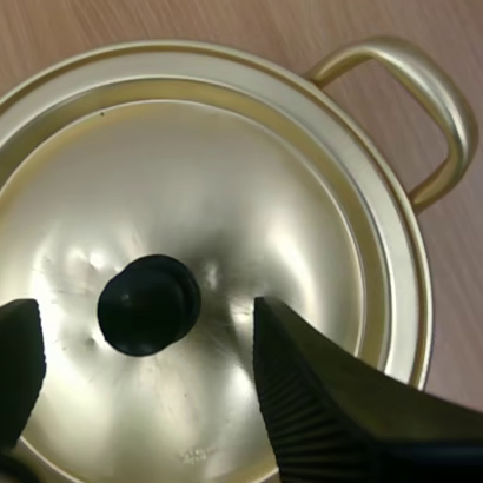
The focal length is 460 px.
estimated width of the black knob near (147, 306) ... 30 millimeters
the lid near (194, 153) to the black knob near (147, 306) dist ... 56 millimeters
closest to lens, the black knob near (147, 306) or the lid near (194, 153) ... the black knob
